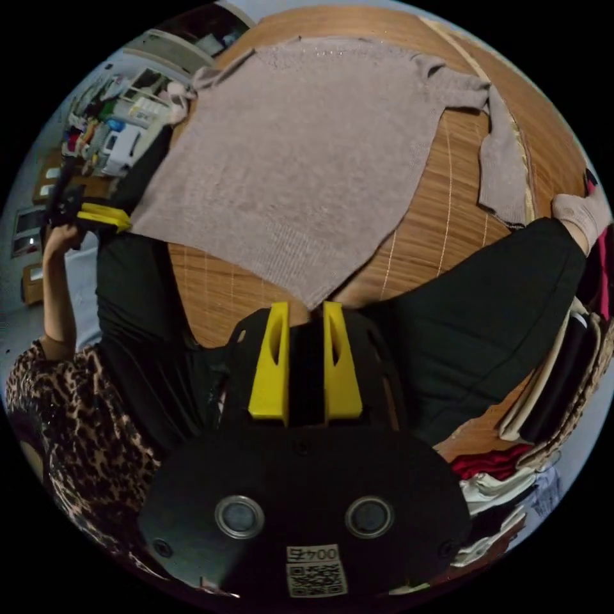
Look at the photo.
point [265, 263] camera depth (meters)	0.241
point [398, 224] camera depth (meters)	0.180
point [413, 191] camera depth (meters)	0.161
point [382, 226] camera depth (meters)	0.185
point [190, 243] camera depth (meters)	0.276
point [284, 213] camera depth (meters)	0.215
